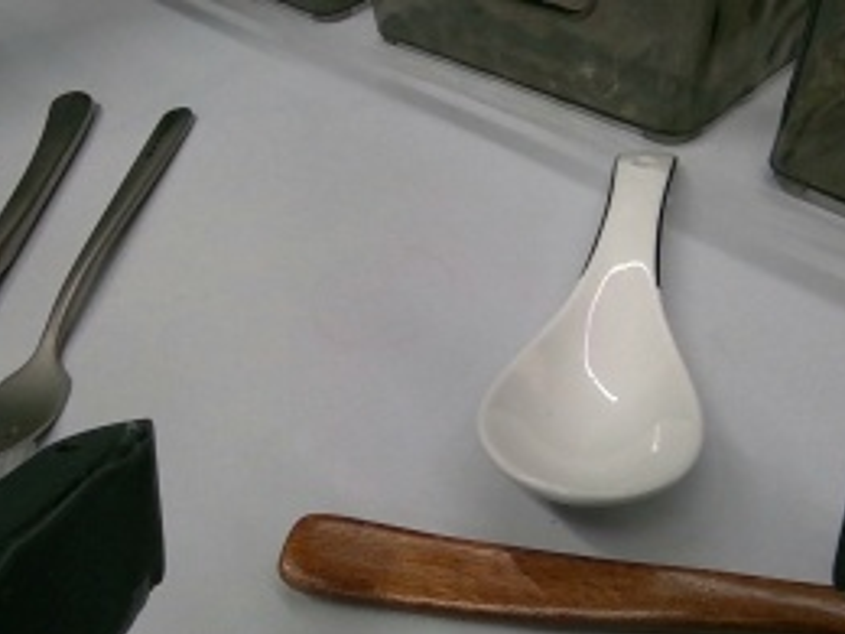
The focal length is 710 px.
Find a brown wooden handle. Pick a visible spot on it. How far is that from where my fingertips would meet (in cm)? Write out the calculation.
Where the fingertips would meet: pixel (481, 431), depth ≈ 11.2 cm
Brown wooden handle: pixel (352, 560), depth ≈ 13.5 cm
Ahead = object depth - fingertip depth = 13.5 - 11.2 = 2.3 cm
Right of the fingertips ≈ -2.3 cm
Down from the fingertips ≈ 2.6 cm
Straight-line distance = √(ahead² + right² + down²) = √(2.3² + (-2.3)² + 2.6²) = 4.2 cm
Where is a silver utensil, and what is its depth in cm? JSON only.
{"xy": [21, 411], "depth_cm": 18.0}
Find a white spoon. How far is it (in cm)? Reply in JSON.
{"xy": [589, 417], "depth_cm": 14.1}
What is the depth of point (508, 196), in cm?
21.0
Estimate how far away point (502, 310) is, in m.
0.18
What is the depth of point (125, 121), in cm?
27.8
